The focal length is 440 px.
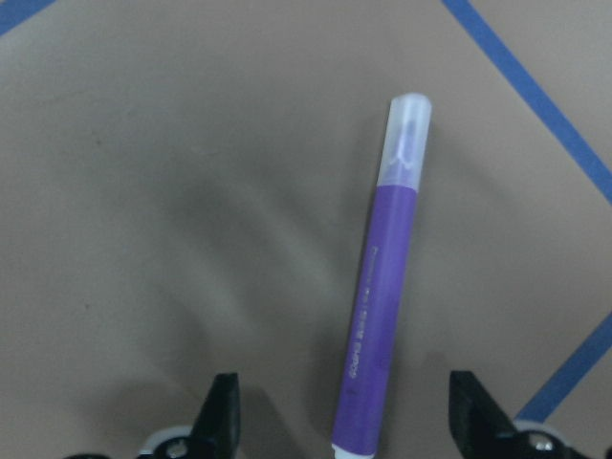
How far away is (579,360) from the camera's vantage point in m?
0.176

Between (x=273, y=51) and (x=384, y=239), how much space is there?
84 mm

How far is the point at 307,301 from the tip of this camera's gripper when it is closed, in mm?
34

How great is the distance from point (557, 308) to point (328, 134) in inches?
4.49

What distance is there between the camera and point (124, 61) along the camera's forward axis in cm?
16.1

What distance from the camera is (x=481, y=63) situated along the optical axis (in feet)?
0.603

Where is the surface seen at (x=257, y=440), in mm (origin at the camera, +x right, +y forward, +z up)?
(-18, 154, -73)

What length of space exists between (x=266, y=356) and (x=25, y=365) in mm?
79

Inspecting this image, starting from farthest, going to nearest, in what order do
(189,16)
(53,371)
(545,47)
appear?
(545,47)
(189,16)
(53,371)

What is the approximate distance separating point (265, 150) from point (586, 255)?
0.137 metres

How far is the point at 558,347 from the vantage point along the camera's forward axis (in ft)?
0.574

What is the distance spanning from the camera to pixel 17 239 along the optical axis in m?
0.149

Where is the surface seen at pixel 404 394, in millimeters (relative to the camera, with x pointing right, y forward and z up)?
(35, 164, -60)

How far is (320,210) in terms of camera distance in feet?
0.546

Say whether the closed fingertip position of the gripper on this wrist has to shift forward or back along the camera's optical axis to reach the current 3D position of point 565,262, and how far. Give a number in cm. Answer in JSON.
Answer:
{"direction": "forward", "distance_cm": 1.9}

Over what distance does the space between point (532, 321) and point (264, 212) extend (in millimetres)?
113

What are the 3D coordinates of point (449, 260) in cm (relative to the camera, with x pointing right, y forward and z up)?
(5.5, 17.2, -1.1)

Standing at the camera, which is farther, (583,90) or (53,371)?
(583,90)

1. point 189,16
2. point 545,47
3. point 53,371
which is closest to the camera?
point 53,371

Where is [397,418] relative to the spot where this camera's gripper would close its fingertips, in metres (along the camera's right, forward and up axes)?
(0.020, 0.002, -0.011)

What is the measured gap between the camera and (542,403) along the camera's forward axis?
0.171 metres

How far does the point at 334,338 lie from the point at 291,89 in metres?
0.095

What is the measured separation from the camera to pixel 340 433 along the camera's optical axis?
0.153 m

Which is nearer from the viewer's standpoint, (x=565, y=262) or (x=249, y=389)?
(x=249, y=389)

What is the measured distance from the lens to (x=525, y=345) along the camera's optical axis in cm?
17.3

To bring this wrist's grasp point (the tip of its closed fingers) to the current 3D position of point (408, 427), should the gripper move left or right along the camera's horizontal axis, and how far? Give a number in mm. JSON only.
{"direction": "right", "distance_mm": 24}
